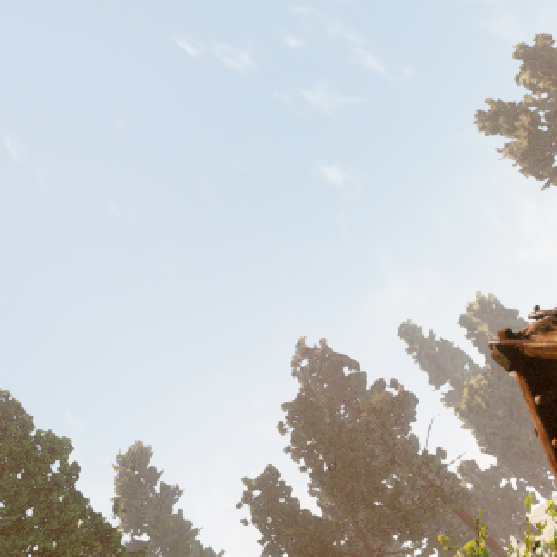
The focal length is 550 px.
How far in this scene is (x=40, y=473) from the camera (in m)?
56.8

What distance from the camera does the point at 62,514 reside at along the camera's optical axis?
5343 centimetres

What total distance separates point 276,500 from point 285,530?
520cm

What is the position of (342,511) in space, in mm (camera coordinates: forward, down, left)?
(69909, 29208, -8217)

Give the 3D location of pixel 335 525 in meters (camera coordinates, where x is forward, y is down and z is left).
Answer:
(65.07, 28.77, -6.83)

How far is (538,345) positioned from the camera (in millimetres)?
11355

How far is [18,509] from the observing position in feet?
171

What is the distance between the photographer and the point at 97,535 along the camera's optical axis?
5854cm

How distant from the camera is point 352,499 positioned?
67694 mm

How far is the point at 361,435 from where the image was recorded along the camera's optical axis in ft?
234

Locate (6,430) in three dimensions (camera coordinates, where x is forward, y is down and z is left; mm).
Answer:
(62315, 16621, 29864)

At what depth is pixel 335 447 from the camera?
69575mm

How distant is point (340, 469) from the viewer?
64.5 metres
